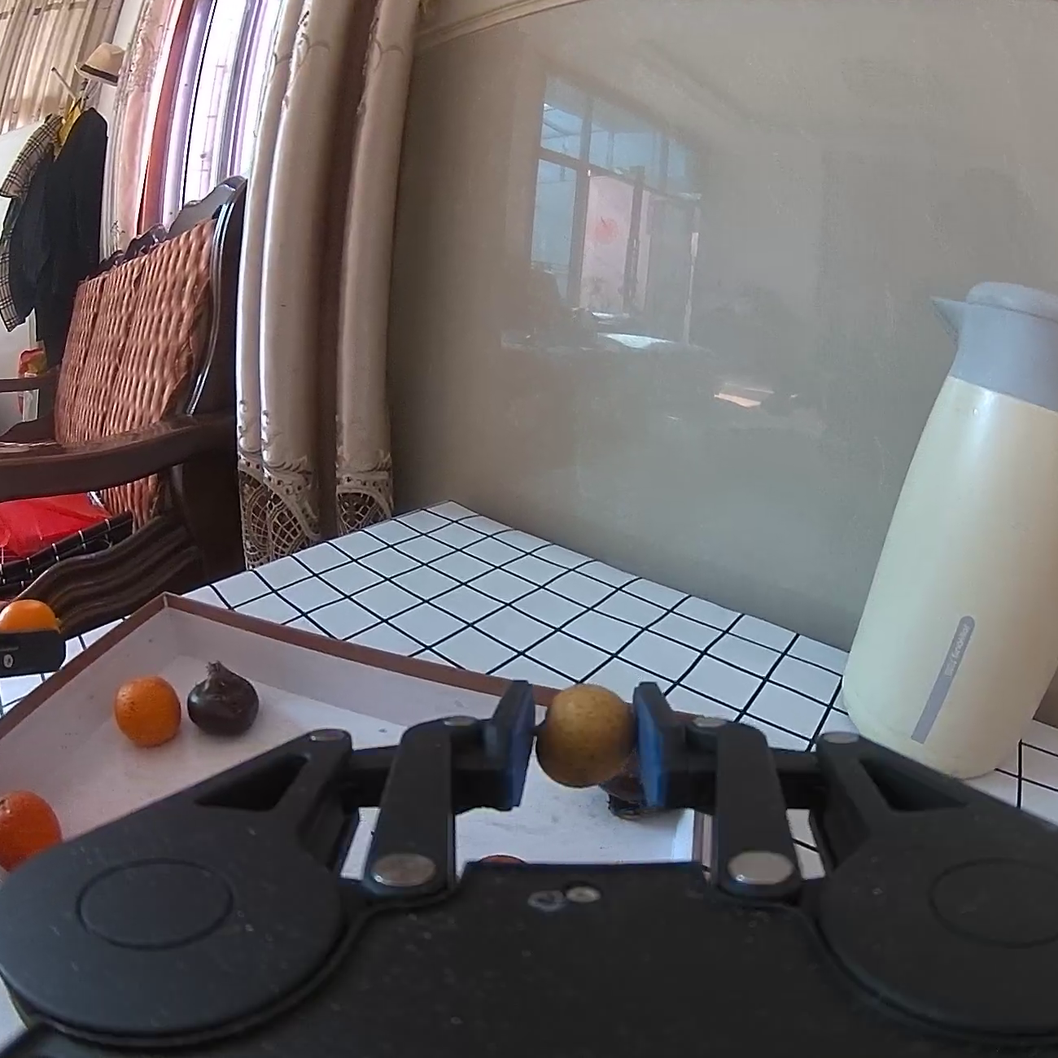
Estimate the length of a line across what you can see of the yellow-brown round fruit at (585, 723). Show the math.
Physical span ~ 2.3 cm
Edge pixels: (585, 684), (585, 787)
Span in the image = 787 - 684 = 103 px
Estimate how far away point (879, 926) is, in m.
0.04
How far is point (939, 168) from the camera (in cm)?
30.8
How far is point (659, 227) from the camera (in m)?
0.45
